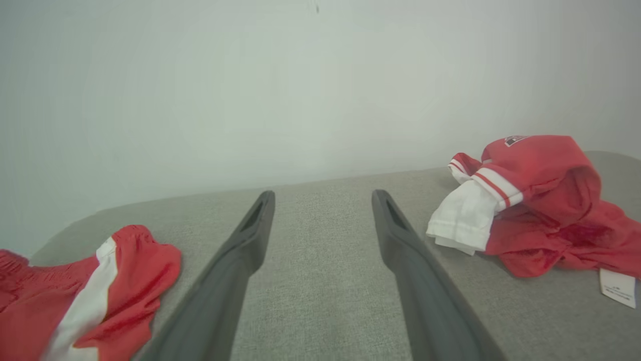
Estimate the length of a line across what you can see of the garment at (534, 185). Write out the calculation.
Real size ≈ 13.6 cm
Endpoints: (533, 276), (535, 136)
Size in the image = sqrt((535 - 533)^2 + (276 - 136)^2) = 140 px
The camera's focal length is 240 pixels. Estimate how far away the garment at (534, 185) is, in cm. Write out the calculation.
Depth = focal length * real size / size in the image = 240 * 13.6 / 140 = 23.3 cm
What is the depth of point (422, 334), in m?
0.06
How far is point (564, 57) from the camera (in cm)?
49.0
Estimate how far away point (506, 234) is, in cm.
23.1
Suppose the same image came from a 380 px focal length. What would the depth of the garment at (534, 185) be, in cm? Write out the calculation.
Depth = focal length * real size / size in the image = 380 * 13.6 / 140 = 36.9 cm
